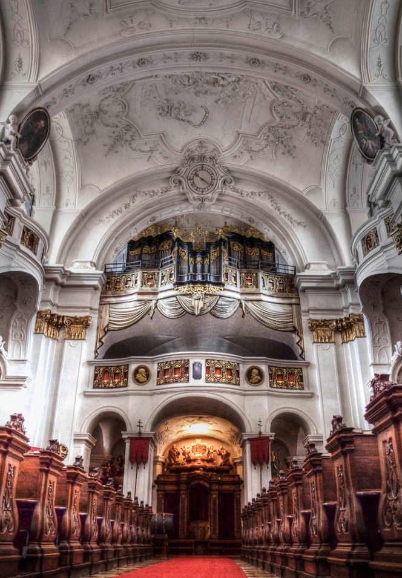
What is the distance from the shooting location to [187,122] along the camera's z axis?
594 inches

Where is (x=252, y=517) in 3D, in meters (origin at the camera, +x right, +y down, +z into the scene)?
(1.06, 4.67, 10.15)

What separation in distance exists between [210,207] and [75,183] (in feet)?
14.5

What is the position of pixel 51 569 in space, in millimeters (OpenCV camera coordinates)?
(-1454, 2720, 4822)

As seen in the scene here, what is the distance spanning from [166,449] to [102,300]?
639cm

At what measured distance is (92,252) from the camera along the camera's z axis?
1535cm

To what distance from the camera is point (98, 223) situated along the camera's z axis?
51.8 feet

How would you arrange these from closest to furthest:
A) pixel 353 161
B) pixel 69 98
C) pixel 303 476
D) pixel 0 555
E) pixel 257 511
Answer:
pixel 0 555 < pixel 303 476 < pixel 257 511 < pixel 69 98 < pixel 353 161

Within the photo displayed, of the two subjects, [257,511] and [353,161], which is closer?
[257,511]

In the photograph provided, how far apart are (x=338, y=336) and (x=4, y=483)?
11401mm

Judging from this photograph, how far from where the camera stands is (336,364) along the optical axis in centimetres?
1372

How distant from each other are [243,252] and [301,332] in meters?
4.03

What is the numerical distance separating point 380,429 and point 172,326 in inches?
527

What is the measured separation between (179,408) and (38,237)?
22.8ft

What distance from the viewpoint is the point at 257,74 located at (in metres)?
12.6

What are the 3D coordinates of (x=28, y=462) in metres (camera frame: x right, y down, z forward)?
(-1.78, 1.79, 5.14)

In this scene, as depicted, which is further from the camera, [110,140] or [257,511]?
[110,140]

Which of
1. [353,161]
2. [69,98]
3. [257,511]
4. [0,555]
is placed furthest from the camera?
[353,161]

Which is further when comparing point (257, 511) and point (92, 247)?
point (92, 247)

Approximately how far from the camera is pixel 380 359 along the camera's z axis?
11.9 meters

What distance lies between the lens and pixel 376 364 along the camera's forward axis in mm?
11855

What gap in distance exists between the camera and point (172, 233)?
56.7 ft

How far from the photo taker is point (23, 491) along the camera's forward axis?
5.00m
